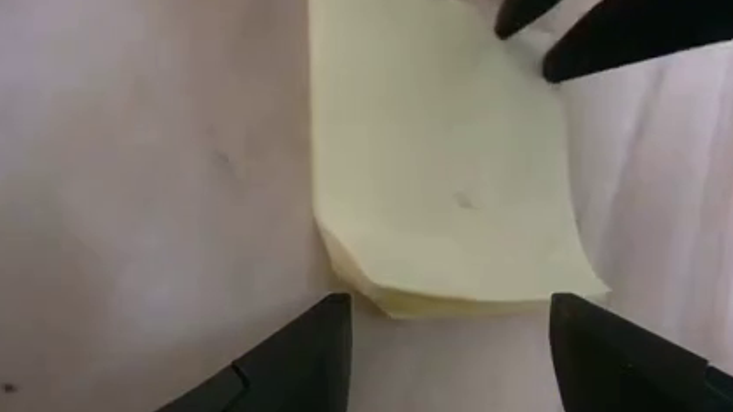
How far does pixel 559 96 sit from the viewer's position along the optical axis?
0.527ft

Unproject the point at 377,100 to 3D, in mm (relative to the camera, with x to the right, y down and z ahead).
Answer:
(3, -23, 126)

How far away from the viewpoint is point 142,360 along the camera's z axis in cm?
9.4

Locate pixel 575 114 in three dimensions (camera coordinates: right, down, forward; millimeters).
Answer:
(62, -27, 164)

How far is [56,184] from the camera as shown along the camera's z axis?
0.300 feet

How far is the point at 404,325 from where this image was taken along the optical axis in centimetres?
12.2

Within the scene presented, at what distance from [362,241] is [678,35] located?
85 millimetres

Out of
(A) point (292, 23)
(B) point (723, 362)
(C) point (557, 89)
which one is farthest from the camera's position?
(B) point (723, 362)

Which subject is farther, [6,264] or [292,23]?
[292,23]

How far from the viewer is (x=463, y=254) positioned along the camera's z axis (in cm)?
13.2

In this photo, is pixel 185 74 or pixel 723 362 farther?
pixel 723 362

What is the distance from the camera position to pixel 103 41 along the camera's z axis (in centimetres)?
9.9

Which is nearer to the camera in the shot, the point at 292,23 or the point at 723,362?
the point at 292,23

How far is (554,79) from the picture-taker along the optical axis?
15.0 cm

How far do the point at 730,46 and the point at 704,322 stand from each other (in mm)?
119

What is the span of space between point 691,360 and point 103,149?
0.10 m

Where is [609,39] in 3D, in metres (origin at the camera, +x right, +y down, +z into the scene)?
(0.059, -0.040, 0.134)

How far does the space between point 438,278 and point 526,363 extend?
3.6cm

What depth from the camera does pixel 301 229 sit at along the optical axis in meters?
0.11

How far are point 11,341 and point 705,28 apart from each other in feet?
0.47

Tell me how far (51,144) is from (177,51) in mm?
27

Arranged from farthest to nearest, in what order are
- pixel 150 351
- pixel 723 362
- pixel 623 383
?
pixel 723 362 > pixel 150 351 > pixel 623 383

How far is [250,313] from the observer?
0.10 meters
